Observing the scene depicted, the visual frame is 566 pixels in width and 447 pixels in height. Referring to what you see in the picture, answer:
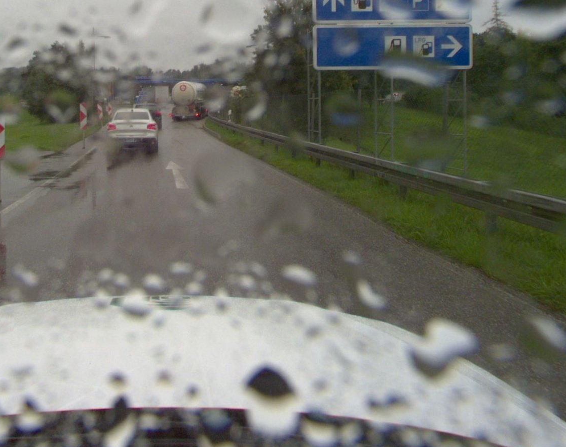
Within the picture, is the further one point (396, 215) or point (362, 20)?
point (362, 20)

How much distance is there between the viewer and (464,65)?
15.2 metres

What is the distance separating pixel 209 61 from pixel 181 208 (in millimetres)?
33909

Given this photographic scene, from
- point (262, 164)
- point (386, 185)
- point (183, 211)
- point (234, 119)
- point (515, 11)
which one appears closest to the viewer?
point (183, 211)

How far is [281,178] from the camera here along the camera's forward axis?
1104cm

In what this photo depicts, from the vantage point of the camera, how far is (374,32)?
47.1 feet

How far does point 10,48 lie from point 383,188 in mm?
6815

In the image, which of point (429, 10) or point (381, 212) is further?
point (429, 10)

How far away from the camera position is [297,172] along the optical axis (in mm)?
11719

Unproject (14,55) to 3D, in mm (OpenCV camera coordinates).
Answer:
(-4486, -2700, 7183)

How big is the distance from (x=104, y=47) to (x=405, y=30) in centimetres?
1018

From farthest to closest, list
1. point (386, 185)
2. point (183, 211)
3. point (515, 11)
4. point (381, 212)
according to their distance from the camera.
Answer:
point (515, 11) → point (386, 185) → point (381, 212) → point (183, 211)

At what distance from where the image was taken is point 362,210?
8.08 metres

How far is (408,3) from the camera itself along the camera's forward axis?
14.4 metres

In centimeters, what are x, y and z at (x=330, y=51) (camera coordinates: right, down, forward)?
(136, -481, 1418)

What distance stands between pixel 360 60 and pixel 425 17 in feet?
7.10

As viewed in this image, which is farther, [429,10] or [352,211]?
[429,10]

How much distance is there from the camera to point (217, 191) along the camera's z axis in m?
9.00

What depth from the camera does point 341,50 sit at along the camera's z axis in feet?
46.7

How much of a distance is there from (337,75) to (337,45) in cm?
1946

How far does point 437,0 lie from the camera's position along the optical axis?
1456cm

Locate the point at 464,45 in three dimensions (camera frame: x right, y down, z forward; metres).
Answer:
(4.98, -5.05, 15.07)

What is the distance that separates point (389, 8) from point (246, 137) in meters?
8.34
